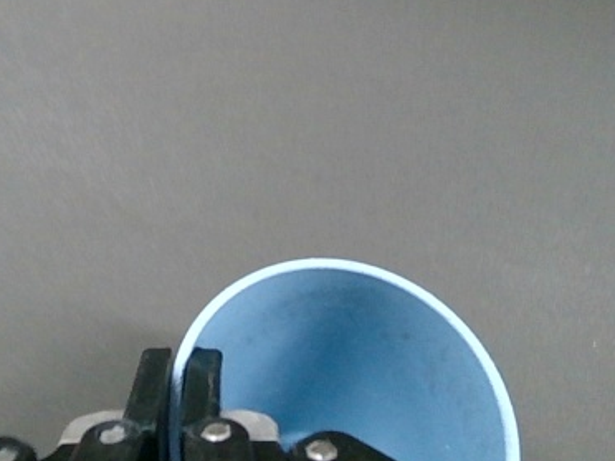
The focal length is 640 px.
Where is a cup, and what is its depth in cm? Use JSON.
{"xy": [334, 344], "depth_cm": 19.6}
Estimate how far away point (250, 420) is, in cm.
13.1
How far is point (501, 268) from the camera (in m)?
0.27
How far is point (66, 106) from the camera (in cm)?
30.2
